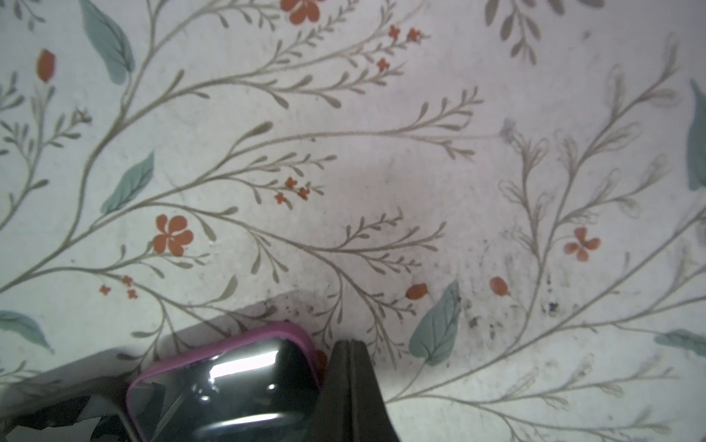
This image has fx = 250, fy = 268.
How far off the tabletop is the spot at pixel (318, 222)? 0.0 cm
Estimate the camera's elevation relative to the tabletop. 9.0 cm
